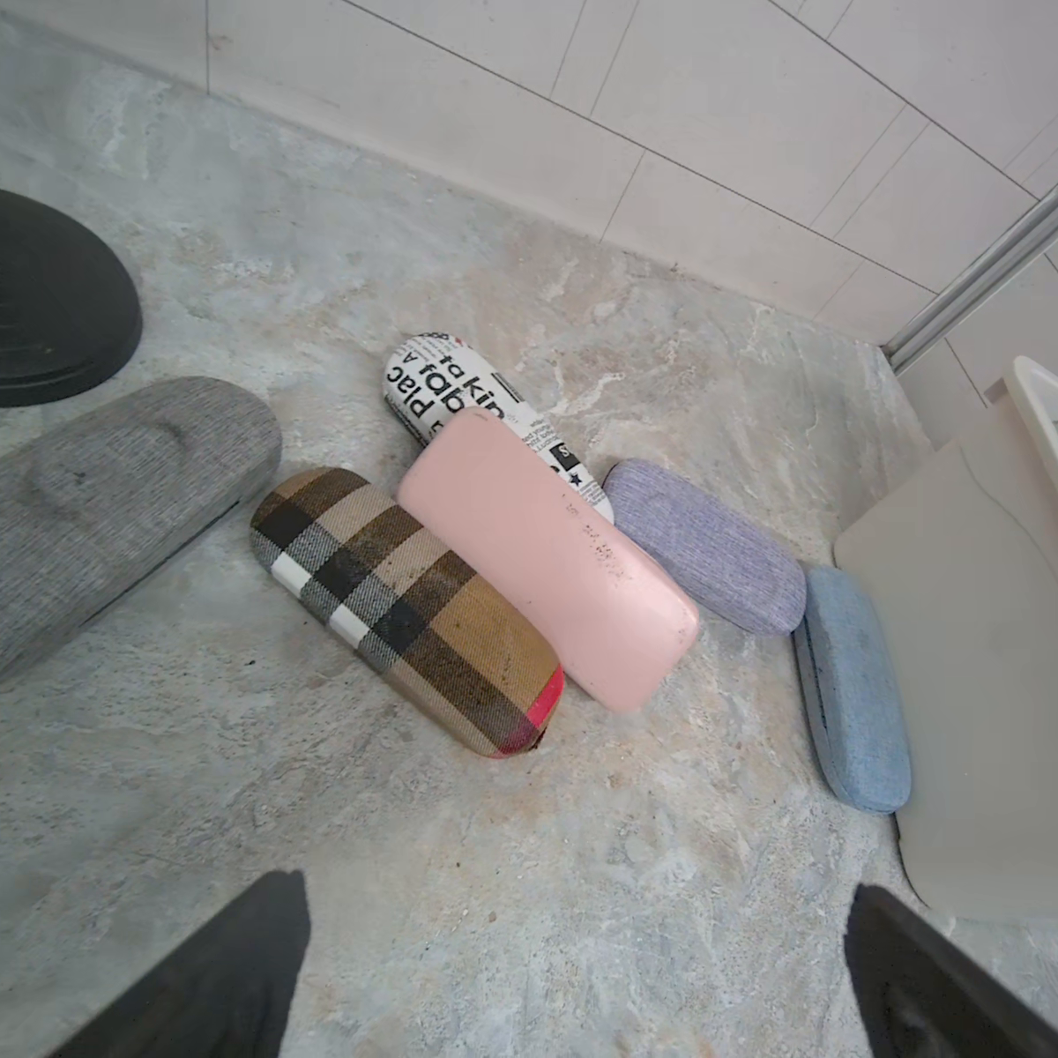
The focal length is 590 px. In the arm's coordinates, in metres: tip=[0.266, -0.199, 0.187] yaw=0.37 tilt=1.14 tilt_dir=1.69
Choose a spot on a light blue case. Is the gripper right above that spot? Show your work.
Light blue case: at (851, 696)
Where the gripper would land: (364, 950)
Gap right in the picture ~ 0.264 m
Gap up in the picture ~ 0.129 m
Picture right, in the arm's axes = (cos(yaw), sin(yaw)) = (cos(0.37), sin(0.37)) = (0.932, 0.362)
Picture up, in the arm's axes = (-sin(yaw), cos(yaw)) = (-0.362, 0.932)
Move = gap right * picture right + gap up * picture up = 0.264 * (0.932, 0.362) + 0.129 * (-0.362, 0.932) = (0.199, 0.216) m
Target = tip + move = (0.266, -0.199) + (0.199, 0.216) = (0.465, 0.017) m
Length of the move = sqrt(0.199**2 + 0.216**2) = 0.294 m
Lined up (within 0.02 m)? 0.294 >= 0.02, so no
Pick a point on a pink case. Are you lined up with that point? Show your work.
Pink case: at (480, 490)
Where the gripper would land: (364, 950)
Gap right in the picture ~ 0.010 m
Gap up in the picture ~ 0.180 m
Picture right, in the arm's axes = (cos(yaw), sin(yaw)) = (cos(0.37), sin(0.37)) = (0.932, 0.362)
Picture up, in the arm's axes = (-sin(yaw), cos(yaw)) = (-0.362, 0.932)
Move = gap right * picture right + gap up * picture up = 0.010 * (0.932, 0.362) + 0.180 * (-0.362, 0.932) = (-0.056, 0.171) m
Target = tip + move = (0.266, -0.199) + (-0.056, 0.171) = (0.210, -0.028) m
Length of the move = sqrt((-0.056)**2 + 0.171**2) = 0.180 m
Lined up (within 0.02 m)? 0.180 >= 0.02, so no
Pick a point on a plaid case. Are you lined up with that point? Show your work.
Plaid case: at (346, 548)
Where the gripper would land: (364, 950)
Gap right in the picture ~ -0.043 m
Gap up in the picture ~ 0.137 m
Picture right, in the arm's axes = (cos(yaw), sin(yaw)) = (cos(0.37), sin(0.37)) = (0.932, 0.362)
Picture up, in the arm's axes = (-sin(yaw), cos(yaw)) = (-0.362, 0.932)
Move = gap right * picture right + gap up * picture up = -0.043 * (0.932, 0.362) + 0.137 * (-0.362, 0.932) = (-0.090, 0.112) m
Target = tip + move = (0.266, -0.199) + (-0.090, 0.112) = (0.176, -0.087) m
Length of the move = sqrt((-0.090)**2 + 0.112**2) = 0.144 m
Lined up (within 0.02 m)? 0.144 >= 0.02, so no
